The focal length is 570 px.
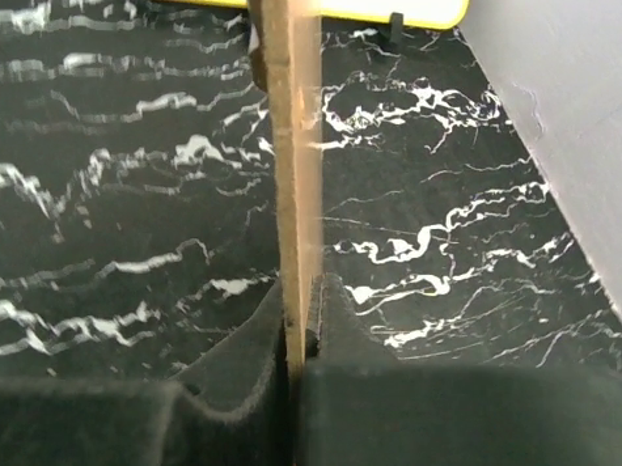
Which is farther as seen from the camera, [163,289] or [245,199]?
[245,199]

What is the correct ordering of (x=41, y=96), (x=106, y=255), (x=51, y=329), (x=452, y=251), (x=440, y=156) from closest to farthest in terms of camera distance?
(x=51, y=329)
(x=106, y=255)
(x=41, y=96)
(x=452, y=251)
(x=440, y=156)

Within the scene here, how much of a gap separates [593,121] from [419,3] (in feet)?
0.707

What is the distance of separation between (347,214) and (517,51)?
0.270m

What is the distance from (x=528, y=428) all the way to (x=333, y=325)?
0.072 meters

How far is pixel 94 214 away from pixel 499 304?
0.355 m

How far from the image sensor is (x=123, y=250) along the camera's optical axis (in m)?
0.439

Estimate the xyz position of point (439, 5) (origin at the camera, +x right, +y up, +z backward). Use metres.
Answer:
(0.137, 0.243, -0.593)

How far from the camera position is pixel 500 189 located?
57.1 centimetres

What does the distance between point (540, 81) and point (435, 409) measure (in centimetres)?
61.2

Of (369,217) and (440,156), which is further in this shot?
(440,156)

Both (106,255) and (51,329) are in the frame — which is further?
(106,255)

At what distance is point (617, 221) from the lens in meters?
0.533

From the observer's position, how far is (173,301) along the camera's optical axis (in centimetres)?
43.4

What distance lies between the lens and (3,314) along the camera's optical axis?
399 millimetres

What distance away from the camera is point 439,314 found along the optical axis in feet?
1.613

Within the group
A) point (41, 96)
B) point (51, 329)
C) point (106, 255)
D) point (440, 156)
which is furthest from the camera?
point (440, 156)

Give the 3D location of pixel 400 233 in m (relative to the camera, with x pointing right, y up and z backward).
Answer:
(0.082, 0.000, -0.515)

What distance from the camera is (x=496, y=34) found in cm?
61.0

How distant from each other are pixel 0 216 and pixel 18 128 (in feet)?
0.254

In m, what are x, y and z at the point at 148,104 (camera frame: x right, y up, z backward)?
(-0.141, 0.112, -0.497)

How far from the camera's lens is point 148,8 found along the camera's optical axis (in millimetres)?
540

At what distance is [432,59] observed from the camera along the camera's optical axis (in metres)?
0.621
